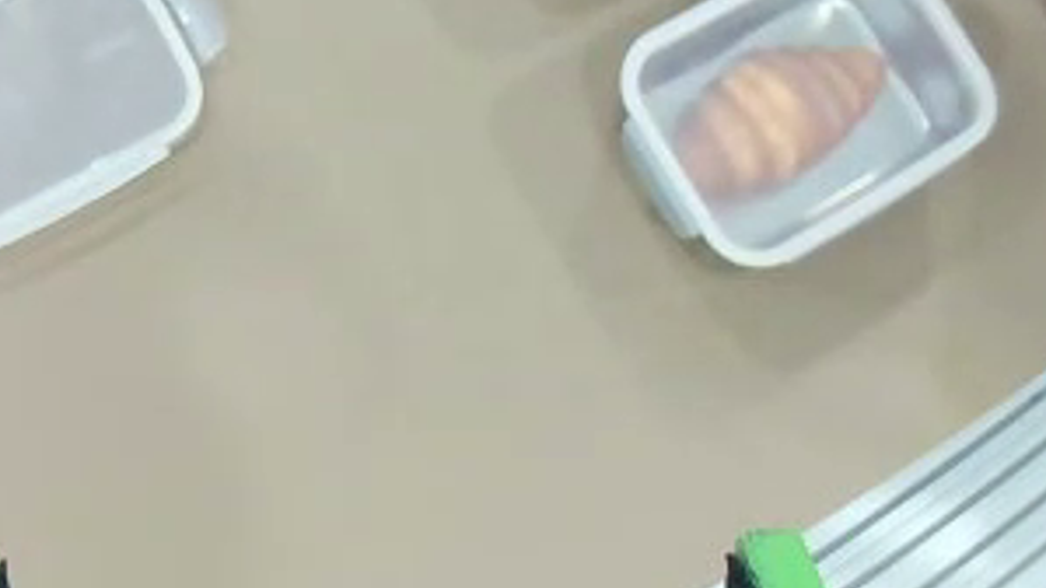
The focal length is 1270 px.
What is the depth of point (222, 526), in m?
0.619
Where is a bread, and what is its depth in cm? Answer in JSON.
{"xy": [778, 110], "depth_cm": 62.8}
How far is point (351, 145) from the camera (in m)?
0.666
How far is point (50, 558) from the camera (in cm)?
61.3
